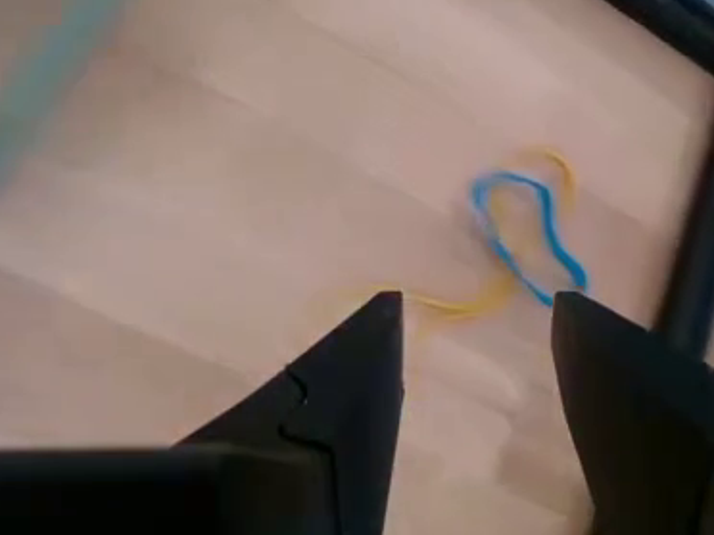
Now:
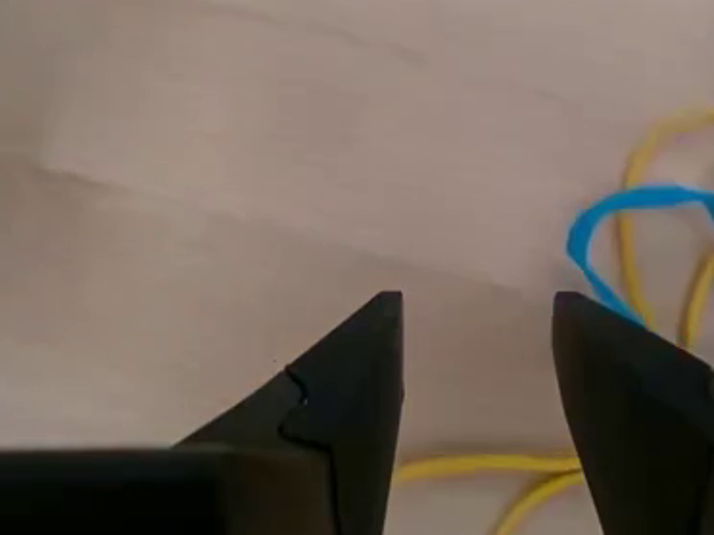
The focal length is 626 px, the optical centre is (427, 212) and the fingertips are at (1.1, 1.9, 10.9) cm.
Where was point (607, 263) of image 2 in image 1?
[488, 212]
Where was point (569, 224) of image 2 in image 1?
[470, 185]
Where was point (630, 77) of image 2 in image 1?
[509, 119]
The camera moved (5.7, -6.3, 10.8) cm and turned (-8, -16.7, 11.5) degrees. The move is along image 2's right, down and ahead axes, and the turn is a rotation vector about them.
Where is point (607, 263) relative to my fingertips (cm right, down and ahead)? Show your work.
Match in image 1: (488, 212)
Lens distortion: small
Without the rotation = (488, 212) rotated by (8, 16.7, -11.5) degrees = (674, 88)
Disparity in y = 88 - 263 = -175 px
Pixels from centre = 88 - 212 = -124 px
Depth = (focal length · move down - pixels from centre · move ahead) / disparity = (626 · (-6.3) - (-124) · 10.8) / (-175) = (-3943.8 - (-1339.2)) / (-175) = -2604.6 / (-175) = 14.9 cm
Right of the camera = (x - centre x) · depth / focal length = (607 - 427) · 14.9 / 626 = 4.3 cm
Down from the camera = (y - centre y) · depth / focal length = (263 - 212) · 14.9 / 626 = 1.2 cm
From the fingertips = (right, down, depth) - fingertips = (4.3, 1.2, 14.9) - (1.1, 1.9, 10.9) = (3.2, -0.7, 4.0) cm
Between the fingers? no
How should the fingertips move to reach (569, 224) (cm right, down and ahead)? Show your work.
Match in image 1: (470, 185)
Lens distortion: small
Without the rotation = (470, 185) rotated by (8, 16.7, -11.5) degrees = (648, 63)
Disparity in y = 63 - 224 = -161 px
Pixels from centre = 63 - 212 = -149 px
Depth = (focal length · move down - pixels from centre · move ahead) / disparity = (626 · (-6.3) - (-149) · 10.8) / (-161) = (-3943.8 - (-1609.2)) / (-161) = -2334.6 / (-161) = 14.5 cm
Right of the camera = (x - centre x) · depth / focal length = (569 - 427) · 14.5 / 626 = 3.3 cm
Down from the camera = (y - centre y) · depth / focal length = (224 - 212) · 14.5 / 626 = 0.3 cm
From the fingertips = (right, down, depth) - fingertips = (3.3, 0.3, 14.5) - (1.1, 1.9, 10.9) = (2.2, -1.6, 3.6) cm
Between the fingers? no
